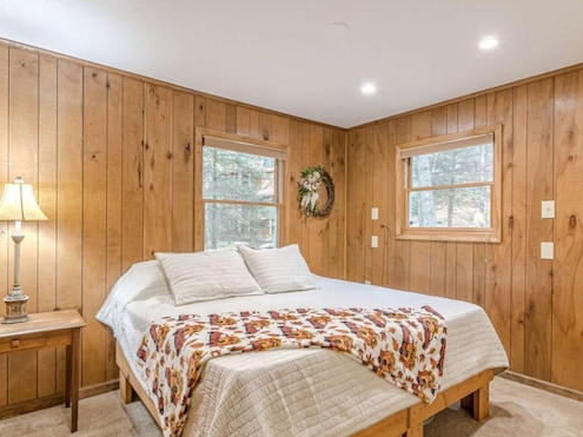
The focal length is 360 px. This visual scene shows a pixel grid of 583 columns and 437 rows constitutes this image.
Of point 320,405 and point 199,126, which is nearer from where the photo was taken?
point 320,405

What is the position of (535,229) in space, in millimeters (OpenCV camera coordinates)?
(1854, 81, 2689)

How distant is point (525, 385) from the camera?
8.72 feet

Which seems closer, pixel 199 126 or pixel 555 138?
pixel 555 138

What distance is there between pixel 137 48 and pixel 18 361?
2.10 metres

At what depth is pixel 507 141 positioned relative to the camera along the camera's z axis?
2.86m

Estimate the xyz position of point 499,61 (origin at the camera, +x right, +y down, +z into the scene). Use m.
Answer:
(1.42, -1.07, 2.45)

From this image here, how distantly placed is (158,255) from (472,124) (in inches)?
107

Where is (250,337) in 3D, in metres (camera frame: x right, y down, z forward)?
(-0.17, 0.51, 1.55)

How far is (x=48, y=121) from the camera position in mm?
2464

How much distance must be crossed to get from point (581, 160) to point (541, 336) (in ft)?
4.27

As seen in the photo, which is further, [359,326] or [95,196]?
[95,196]

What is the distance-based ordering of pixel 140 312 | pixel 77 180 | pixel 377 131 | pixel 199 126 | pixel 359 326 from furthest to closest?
1. pixel 377 131
2. pixel 199 126
3. pixel 77 180
4. pixel 140 312
5. pixel 359 326

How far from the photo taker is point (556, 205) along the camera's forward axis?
101 inches

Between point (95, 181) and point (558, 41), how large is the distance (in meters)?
3.13

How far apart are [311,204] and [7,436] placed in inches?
113

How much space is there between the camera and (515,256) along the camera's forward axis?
2792 millimetres

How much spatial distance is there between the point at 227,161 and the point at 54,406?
2.20 metres

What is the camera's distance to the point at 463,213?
3157 millimetres

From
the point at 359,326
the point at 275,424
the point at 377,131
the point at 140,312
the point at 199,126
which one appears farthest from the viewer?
the point at 377,131

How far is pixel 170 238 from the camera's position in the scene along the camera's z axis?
293 cm

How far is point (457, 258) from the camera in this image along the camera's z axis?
10.3ft

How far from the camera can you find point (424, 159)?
3.49 m
